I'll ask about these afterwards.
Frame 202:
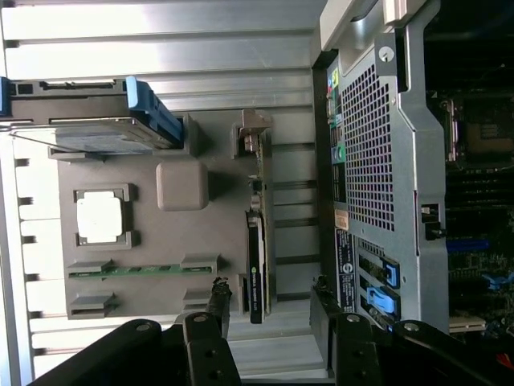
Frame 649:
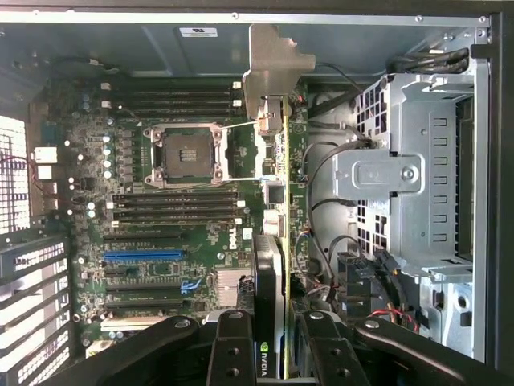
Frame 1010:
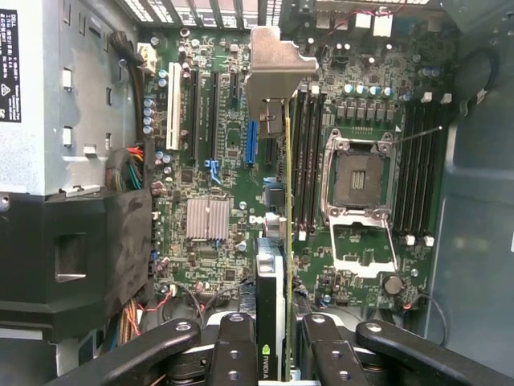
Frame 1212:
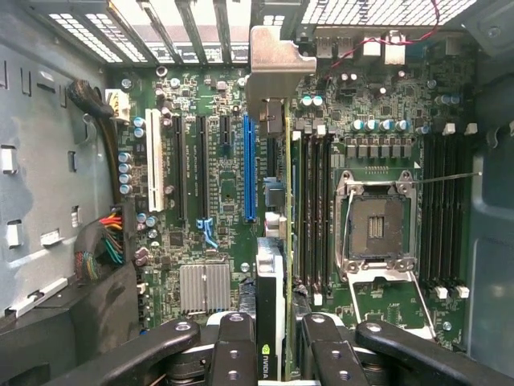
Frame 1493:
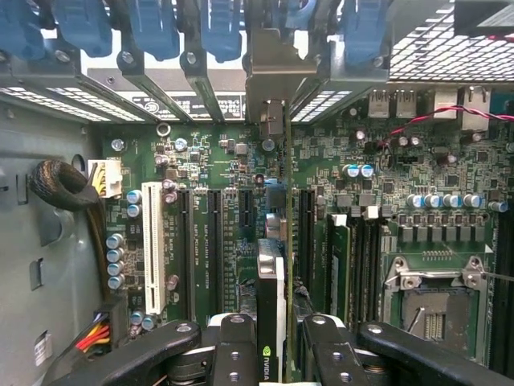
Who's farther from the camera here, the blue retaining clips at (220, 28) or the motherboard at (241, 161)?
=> The motherboard.
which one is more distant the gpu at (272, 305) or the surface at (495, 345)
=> The surface at (495, 345).
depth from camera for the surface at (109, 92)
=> 127 mm.
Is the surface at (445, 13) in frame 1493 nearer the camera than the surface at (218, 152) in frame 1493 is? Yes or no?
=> Yes.
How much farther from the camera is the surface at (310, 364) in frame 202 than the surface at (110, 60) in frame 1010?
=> 71 mm.
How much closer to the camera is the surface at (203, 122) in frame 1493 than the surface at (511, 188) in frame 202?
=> 114 mm.
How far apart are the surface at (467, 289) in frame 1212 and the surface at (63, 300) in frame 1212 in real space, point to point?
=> 321 mm.
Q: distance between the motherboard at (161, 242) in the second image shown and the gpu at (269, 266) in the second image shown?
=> 269 mm.
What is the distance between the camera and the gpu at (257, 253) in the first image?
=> 252 mm.
